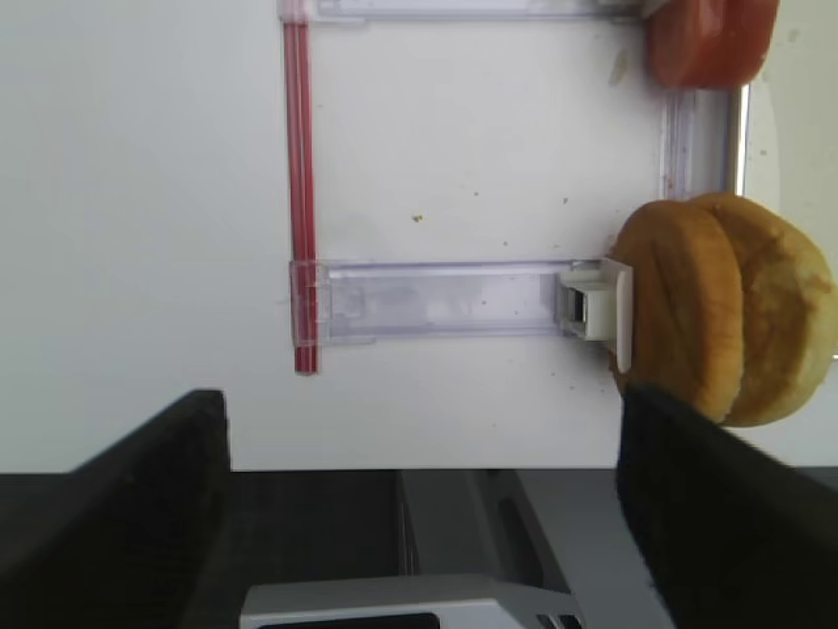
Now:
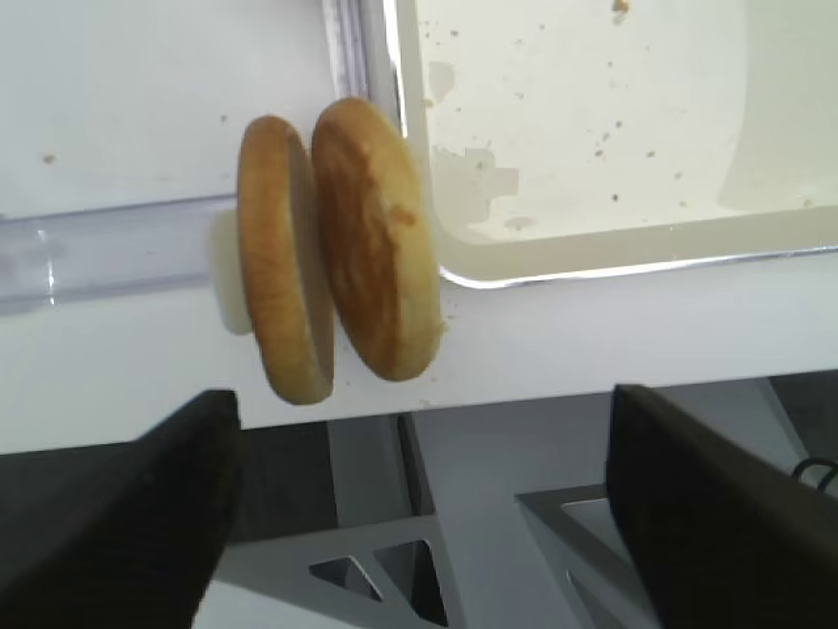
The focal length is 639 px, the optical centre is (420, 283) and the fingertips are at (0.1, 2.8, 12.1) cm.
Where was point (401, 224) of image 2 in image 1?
[819, 291]
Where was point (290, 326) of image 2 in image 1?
[734, 362]
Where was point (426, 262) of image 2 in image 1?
[834, 322]
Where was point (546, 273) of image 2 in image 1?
out of view
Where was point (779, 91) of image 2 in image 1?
out of view
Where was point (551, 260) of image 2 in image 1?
out of view
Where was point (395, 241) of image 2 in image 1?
[812, 303]
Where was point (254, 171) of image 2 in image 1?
[707, 239]
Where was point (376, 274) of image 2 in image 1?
[762, 331]
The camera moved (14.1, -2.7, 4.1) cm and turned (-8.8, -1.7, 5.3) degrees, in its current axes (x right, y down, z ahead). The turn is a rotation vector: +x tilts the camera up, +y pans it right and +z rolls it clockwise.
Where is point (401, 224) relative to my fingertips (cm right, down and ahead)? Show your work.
Match in image 1: (819, 291)
Lens distortion: small
With the camera's turn undone = (819, 291) rotated by (8.8, 1.7, -5.3) degrees = (846, 152)
Shift in x = 846 - 401 = 445 px
Pixels from centre = 846 - 420 = 426 px
Depth = (focal length * move right - pixels from centre * move ahead) / shift = (639 * 14.1 - 426 * 4.1) / 445 = (9009.9 - 1746.6) / 445 = 7263.3 / 445 = 16.3 cm
Right of the camera = (x - centre x) * depth / focal length = (401 - 420) * 16.3 / 639 = -0.5 cm
Down from the camera = (y - centre y) * depth / focal length = (224 - 283) * 16.3 / 639 = -1.5 cm
From the fingertips = (right, down, depth) - fingertips = (-0.5, -1.5, 16.3) - (0.1, 2.8, 12.1) = (-0.6, -4.3, 4.2) cm
Between the fingers? no
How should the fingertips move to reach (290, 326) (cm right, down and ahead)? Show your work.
Match in image 1: (734, 362)
Lens distortion: small
With the camera's turn undone = (734, 362) rotated by (8.8, 1.7, -5.3) degrees = (758, 234)
Shift in x = 758 - 290 = 468 px
Pixels from centre = 758 - 420 = 338 px
Depth = (focal length * move right - pixels from centre * move ahead) / shift = (639 * 14.1 - 338 * 4.1) / 468 = (9009.9 - 1385.8) / 468 = 7624.1 / 468 = 16.3 cm
Right of the camera = (x - centre x) * depth / focal length = (290 - 420) * 16.3 / 639 = -3.3 cm
Down from the camera = (y - centre y) * depth / focal length = (326 - 283) * 16.3 / 639 = 1.1 cm
From the fingertips = (right, down, depth) - fingertips = (-3.3, 1.1, 16.3) - (0.1, 2.8, 12.1) = (-3.4, -1.7, 4.2) cm
Between the fingers? no
